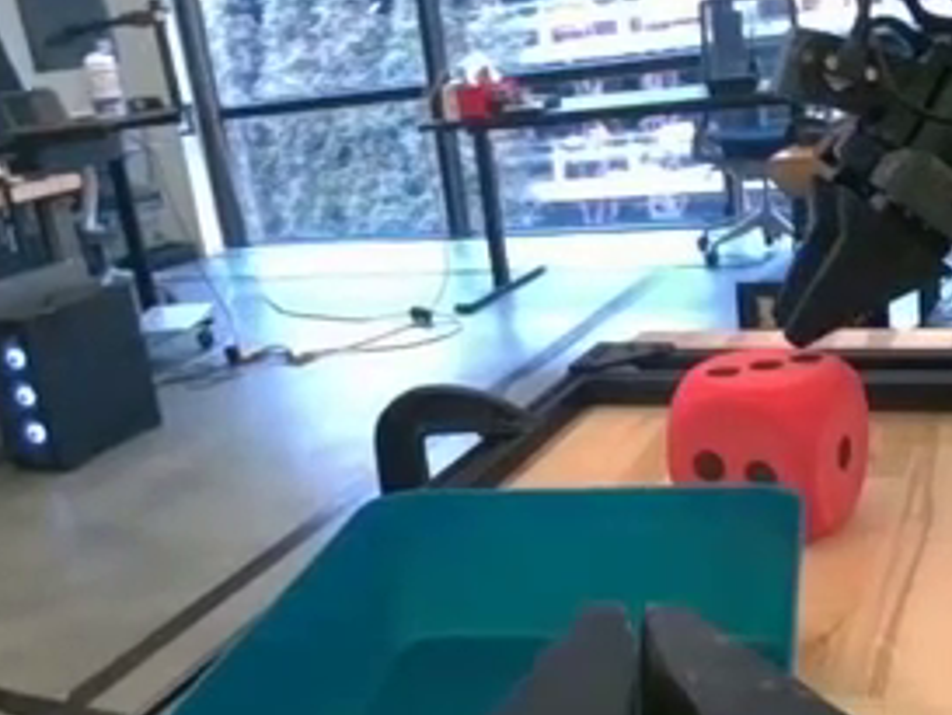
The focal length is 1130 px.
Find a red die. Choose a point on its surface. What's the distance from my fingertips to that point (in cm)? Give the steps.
Where the fingertips would meet: pixel (645, 647), depth ~ 11.0 cm
Red die: pixel (768, 406), depth ~ 53.6 cm
Ahead = object depth - fingertip depth = 53.6 - 11.0 = 42.6 cm
Right of the fingertips ~ 9.8 cm
Down from the fingertips ~ -4.0 cm
Straight-line distance = sqrt(ahead**2 + right**2 + down**2) = sqrt(42.6**2 + 9.8**2 + (-4.0)**2) = 43.9 cm
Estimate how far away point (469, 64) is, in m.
4.883
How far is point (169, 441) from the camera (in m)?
3.679
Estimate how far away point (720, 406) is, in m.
0.549
